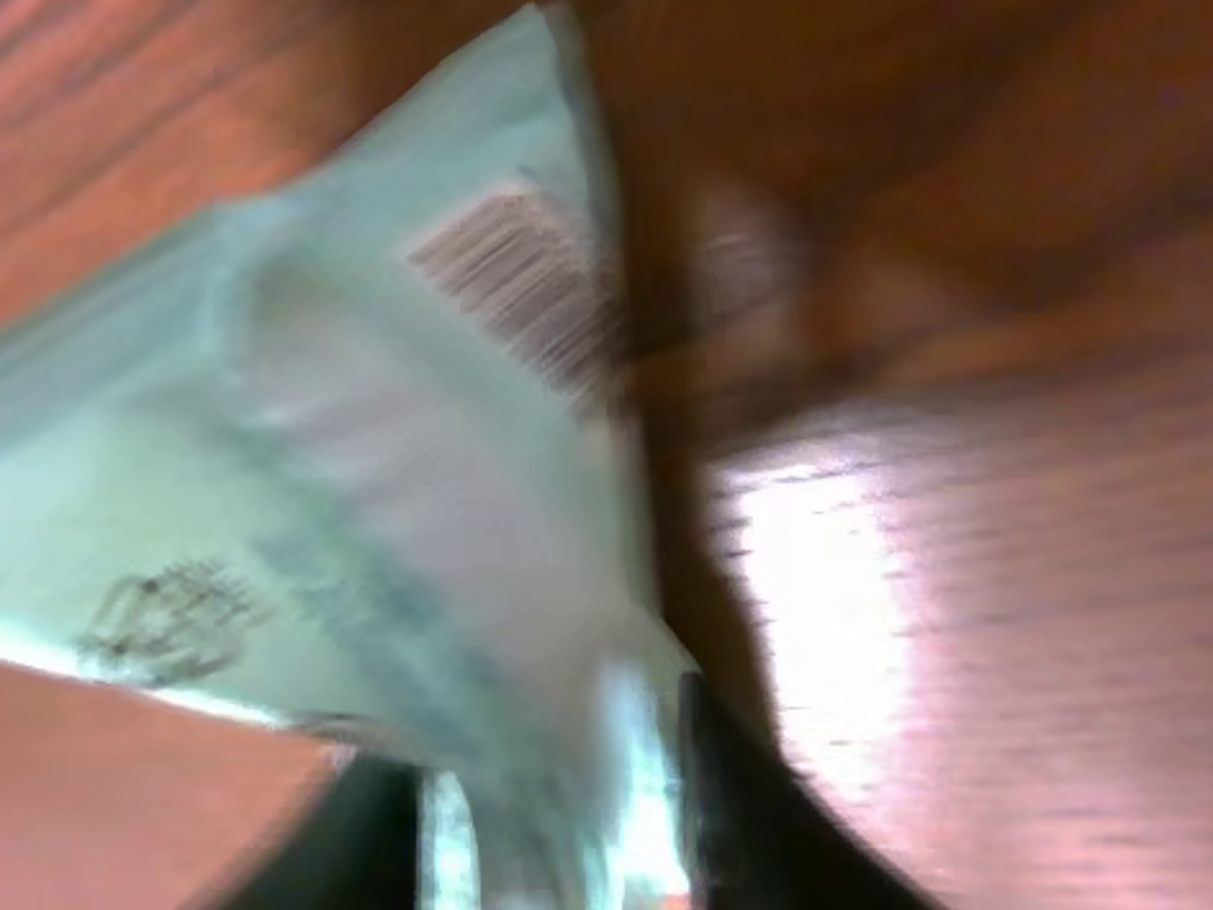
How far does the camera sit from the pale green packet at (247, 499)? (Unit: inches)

The pale green packet at (247, 499) is at a depth of 3.1 in.

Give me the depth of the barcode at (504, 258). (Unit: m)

The camera sees the barcode at (504, 258) at a depth of 0.095 m.

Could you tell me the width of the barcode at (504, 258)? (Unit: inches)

From the image, the width of the barcode at (504, 258) is estimated at 0.7 in.

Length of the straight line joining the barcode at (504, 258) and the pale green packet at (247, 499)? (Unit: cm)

Going straight from the barcode at (504, 258) to the pale green packet at (247, 499) covers 3.9 cm.

